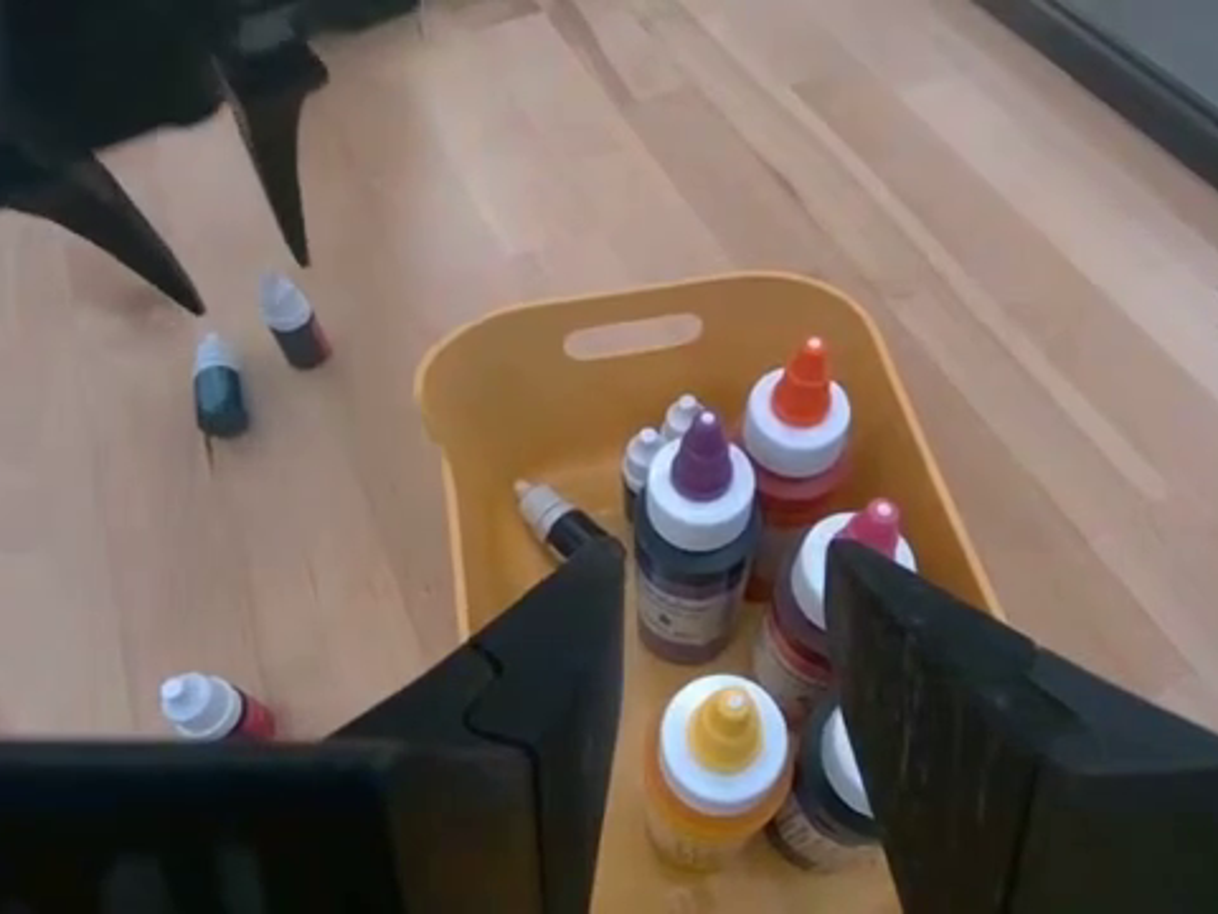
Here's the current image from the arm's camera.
Calling sorted(objects, key=lambda o: o.y) on pixel coordinates with y pointing down, which is first, the purple-capped bottle at (699, 509) or the white cap at (721, 795)? the purple-capped bottle
Working up from the photo's lower edge, would the white cap at (721, 795) be met later than the purple-capped bottle at (699, 509)? no
